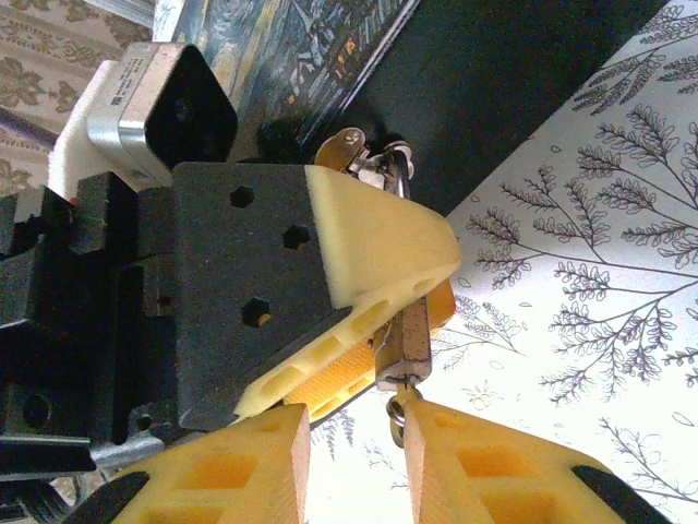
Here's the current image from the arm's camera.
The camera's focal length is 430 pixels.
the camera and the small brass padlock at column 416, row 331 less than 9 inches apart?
yes
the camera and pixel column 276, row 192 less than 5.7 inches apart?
yes
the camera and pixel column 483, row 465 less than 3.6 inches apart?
yes
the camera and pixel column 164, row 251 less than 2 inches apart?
no
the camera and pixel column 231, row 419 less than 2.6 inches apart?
no
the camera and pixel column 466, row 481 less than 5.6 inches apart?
yes
